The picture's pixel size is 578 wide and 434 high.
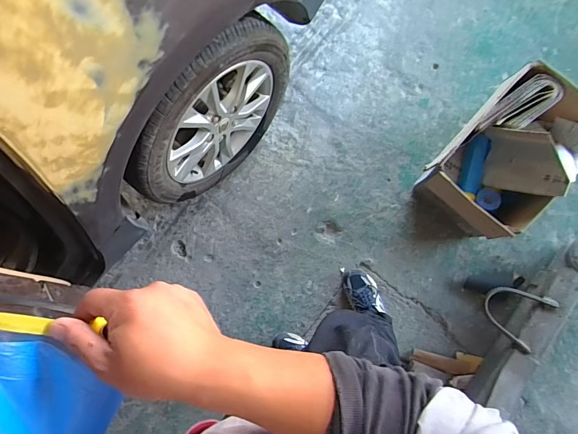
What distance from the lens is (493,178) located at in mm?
1087

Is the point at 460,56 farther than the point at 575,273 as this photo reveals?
Yes

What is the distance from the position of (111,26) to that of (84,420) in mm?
521

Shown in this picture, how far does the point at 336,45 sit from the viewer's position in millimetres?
1392

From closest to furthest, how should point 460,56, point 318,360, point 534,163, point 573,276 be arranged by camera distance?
point 318,360, point 534,163, point 573,276, point 460,56

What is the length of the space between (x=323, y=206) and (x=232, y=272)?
42.6 cm

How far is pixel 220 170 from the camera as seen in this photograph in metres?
1.29

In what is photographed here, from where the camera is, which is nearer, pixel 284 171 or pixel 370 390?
pixel 370 390

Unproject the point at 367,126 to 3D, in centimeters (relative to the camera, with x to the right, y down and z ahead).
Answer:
(29.8, -34.2, 135.2)

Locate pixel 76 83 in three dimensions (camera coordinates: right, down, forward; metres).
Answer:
(-0.324, -0.203, 0.547)

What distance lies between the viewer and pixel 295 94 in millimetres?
1399

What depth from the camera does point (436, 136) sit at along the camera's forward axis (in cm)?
132.4

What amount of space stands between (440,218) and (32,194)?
125.4 centimetres

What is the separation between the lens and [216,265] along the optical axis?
1.37m

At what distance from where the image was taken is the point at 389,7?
4.561ft

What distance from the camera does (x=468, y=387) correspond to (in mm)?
1121

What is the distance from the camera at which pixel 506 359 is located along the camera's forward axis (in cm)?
117.6

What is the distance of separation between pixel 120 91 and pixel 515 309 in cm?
130.7

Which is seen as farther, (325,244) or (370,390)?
(325,244)

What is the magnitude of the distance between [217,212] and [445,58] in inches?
41.16

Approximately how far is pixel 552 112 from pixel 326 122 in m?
0.74

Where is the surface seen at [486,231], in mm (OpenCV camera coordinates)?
(572, 41, 1038)

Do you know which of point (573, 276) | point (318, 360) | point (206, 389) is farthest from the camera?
point (573, 276)
